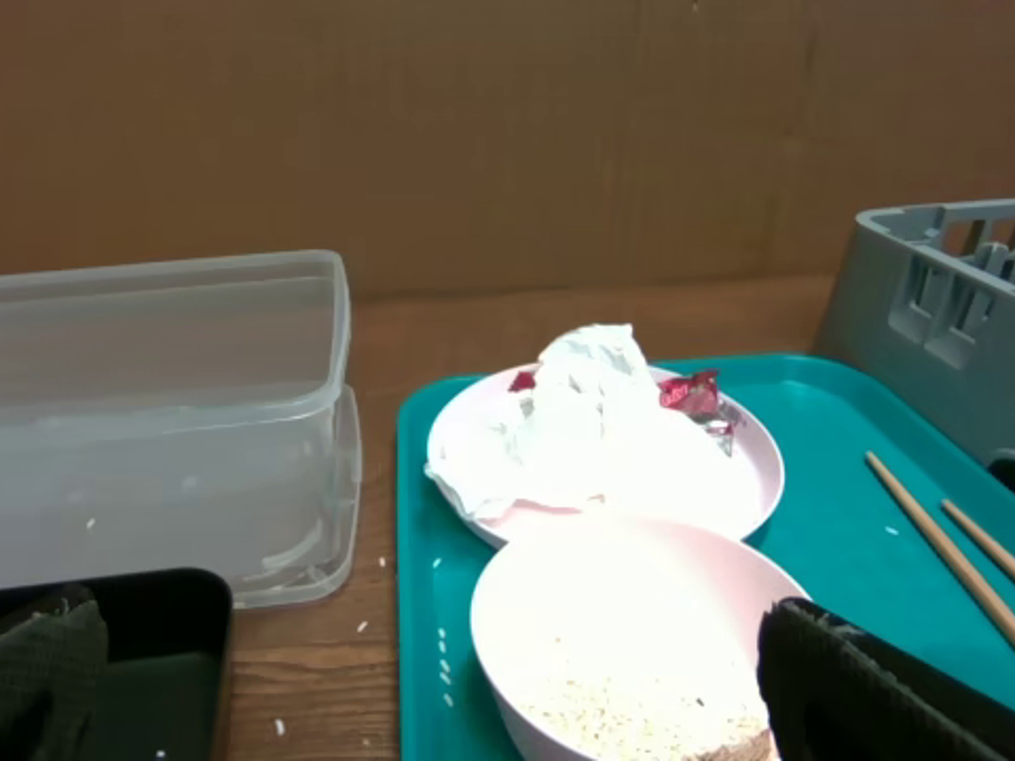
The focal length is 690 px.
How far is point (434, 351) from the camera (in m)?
0.528
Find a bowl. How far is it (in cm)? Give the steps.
Position in the image: (595, 578)
Edge pixels: (490, 681), (753, 550)
Size in pixels = √((753 - 490)² + (681 - 550)²) = 294 px
Physical size ≈ 11.3 cm
Depth = focal length × physical size / size in pixels = 690 × 11.3 / 294 = 26.5 cm
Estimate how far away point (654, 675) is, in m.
0.256
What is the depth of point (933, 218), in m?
0.456
